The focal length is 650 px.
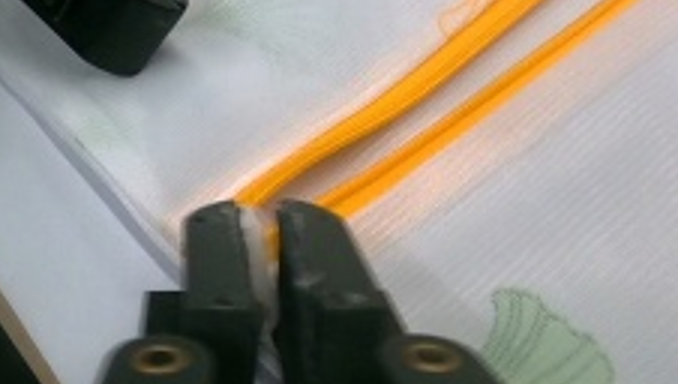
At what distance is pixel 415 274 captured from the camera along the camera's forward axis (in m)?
0.116

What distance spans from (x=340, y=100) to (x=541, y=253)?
0.049 m

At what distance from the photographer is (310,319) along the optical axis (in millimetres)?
76

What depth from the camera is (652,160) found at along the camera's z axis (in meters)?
0.127

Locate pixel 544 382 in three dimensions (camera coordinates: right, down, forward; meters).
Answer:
(0.031, 0.029, 0.105)

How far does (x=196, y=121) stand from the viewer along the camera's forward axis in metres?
0.137

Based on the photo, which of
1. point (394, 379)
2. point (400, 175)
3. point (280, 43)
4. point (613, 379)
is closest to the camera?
point (394, 379)

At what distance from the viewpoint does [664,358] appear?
4.22 inches

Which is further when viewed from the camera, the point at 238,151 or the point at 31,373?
the point at 238,151

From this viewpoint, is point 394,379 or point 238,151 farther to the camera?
point 238,151

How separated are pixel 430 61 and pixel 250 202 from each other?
5.3 centimetres

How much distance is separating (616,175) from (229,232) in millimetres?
72

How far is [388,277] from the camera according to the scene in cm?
11.6

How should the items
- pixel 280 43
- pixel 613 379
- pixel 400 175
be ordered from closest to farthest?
1. pixel 613 379
2. pixel 400 175
3. pixel 280 43

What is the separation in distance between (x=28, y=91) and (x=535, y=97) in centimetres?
10.9

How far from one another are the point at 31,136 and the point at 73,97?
0.013 meters

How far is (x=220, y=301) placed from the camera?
76mm

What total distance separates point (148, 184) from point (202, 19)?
0.047 metres

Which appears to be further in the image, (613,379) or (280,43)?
(280,43)

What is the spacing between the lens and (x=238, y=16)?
15.3 cm

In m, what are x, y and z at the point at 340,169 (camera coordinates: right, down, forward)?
(0.000, -0.004, 0.128)

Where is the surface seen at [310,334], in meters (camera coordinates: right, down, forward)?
(-0.003, 0.017, 0.076)

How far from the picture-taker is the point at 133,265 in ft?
0.394
